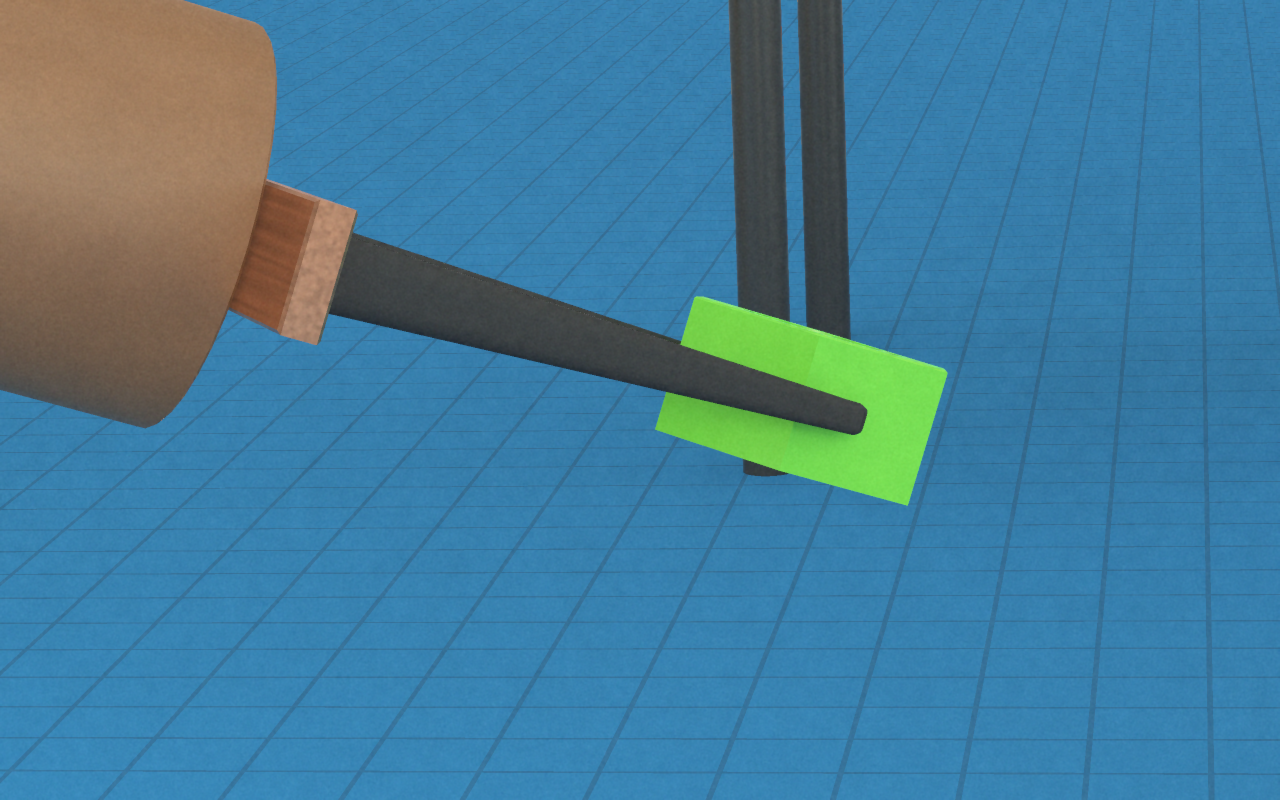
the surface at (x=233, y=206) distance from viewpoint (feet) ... 2
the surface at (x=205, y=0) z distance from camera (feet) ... 17
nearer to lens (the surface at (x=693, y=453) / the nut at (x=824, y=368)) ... nut at (x=824, y=368)
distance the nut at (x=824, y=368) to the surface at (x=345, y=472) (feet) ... 6
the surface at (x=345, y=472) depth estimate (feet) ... 7
